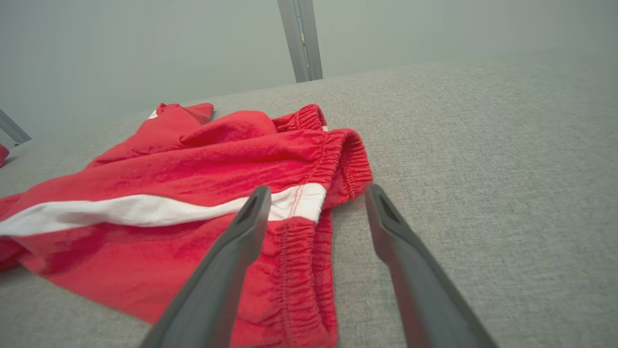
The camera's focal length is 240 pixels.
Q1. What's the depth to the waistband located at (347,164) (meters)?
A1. ~0.151m

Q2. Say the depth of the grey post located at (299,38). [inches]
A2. ~22.6in

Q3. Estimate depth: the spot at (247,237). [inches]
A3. ~3.1in

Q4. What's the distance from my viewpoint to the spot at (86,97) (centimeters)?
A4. ~68.7cm

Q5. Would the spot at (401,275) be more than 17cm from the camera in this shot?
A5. No

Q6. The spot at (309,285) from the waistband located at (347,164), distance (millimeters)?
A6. ~76mm

